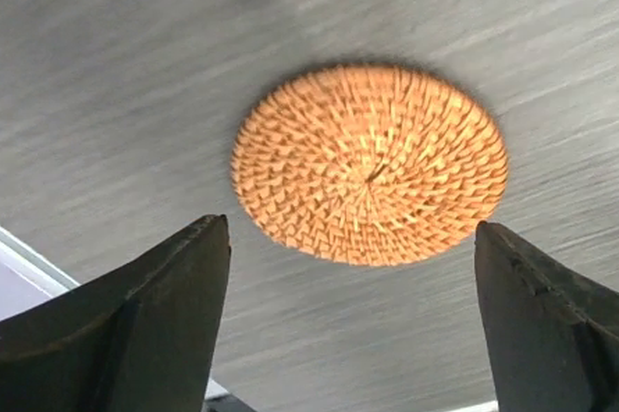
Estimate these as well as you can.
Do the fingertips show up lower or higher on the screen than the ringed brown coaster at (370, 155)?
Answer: Lower
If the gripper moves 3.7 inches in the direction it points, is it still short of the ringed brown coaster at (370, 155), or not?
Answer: No
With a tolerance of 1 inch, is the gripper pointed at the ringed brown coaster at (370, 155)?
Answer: No
